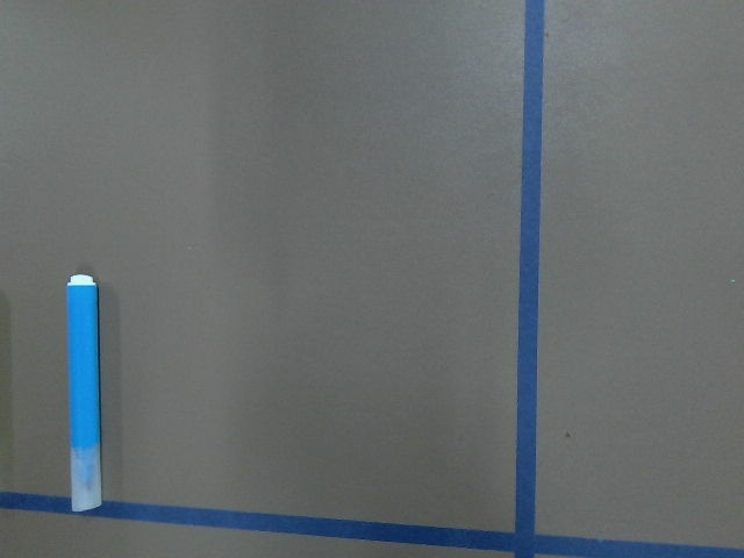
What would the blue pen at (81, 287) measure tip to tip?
134 millimeters.

